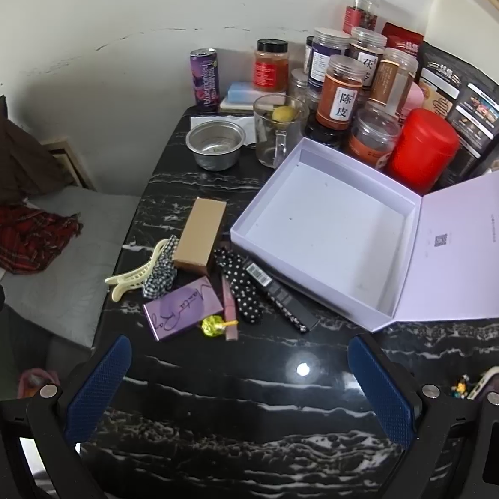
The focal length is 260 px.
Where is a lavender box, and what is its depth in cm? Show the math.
Location: (177, 311)
Edge pixels: (173, 290), (190, 326)
Apparent size = sqrt((190 - 173)^2 + (326 - 290)^2) = 40 px
Real size: about 4.9 cm
Depth = focal length * real size / apparent size = 260 * 4.9 / 40 = 31.9 cm
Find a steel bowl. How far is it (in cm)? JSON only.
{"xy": [215, 142], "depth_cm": 45.2}
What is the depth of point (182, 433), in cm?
25.5
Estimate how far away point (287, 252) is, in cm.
35.8
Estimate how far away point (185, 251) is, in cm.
32.2
